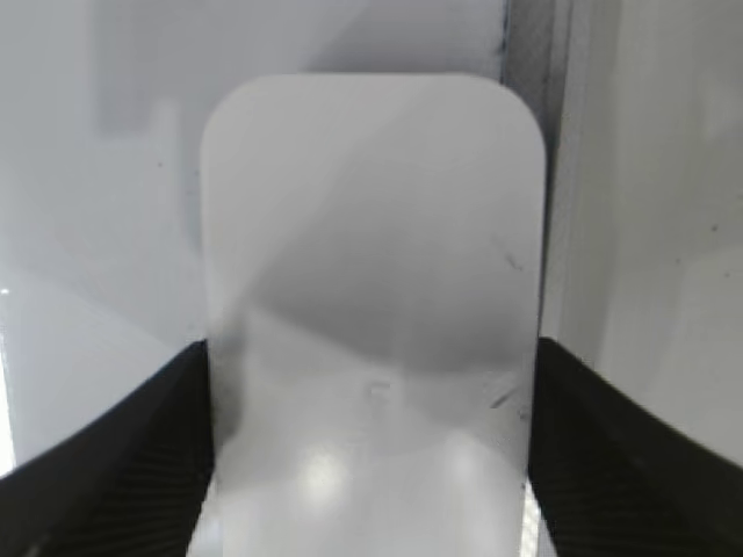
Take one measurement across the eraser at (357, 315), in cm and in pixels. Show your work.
Real span ≈ 5.9 cm
Endpoints: (209, 315), (538, 315)
Apparent span = 538 - 209 = 329 px
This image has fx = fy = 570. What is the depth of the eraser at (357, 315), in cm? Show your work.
Depth = focal length × real span / apparent span = 570 × 5.9 / 329 = 10.2 cm
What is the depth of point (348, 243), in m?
0.101
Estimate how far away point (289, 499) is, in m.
0.108
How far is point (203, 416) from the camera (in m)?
0.106
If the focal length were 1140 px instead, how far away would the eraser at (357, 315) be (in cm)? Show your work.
Depth = focal length × real span / apparent span = 1140 × 5.9 / 329 = 20.4 cm
